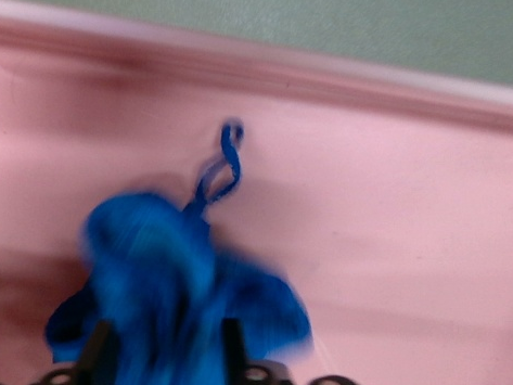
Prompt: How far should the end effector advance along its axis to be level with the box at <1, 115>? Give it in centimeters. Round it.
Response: 4 centimeters.

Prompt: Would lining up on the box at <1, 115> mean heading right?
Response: No.

